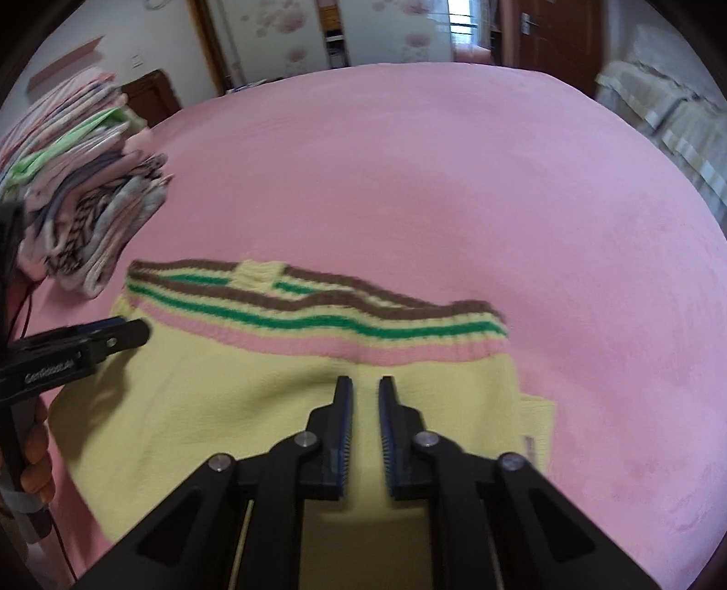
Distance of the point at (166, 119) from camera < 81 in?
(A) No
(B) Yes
(B)

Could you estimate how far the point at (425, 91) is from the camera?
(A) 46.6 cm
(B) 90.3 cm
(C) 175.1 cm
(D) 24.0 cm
(A)

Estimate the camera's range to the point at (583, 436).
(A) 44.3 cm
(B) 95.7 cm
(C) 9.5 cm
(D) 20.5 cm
(C)

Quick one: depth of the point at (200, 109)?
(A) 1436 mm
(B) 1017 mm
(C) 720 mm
(B)

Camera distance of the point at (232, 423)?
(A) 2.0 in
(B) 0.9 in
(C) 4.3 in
(C)

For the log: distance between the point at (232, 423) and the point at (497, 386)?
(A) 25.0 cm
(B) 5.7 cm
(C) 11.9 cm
(C)

